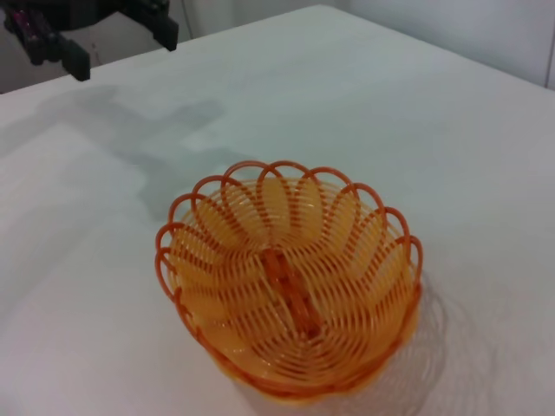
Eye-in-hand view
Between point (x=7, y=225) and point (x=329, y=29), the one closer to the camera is point (x=7, y=225).
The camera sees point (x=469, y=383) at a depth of 279 millimeters.
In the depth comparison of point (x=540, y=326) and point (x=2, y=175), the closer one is point (x=540, y=326).
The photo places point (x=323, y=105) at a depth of 556 millimeters.
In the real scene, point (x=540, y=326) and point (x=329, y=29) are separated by 546 millimeters, point to point.
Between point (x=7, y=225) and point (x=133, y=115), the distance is 195 millimeters.
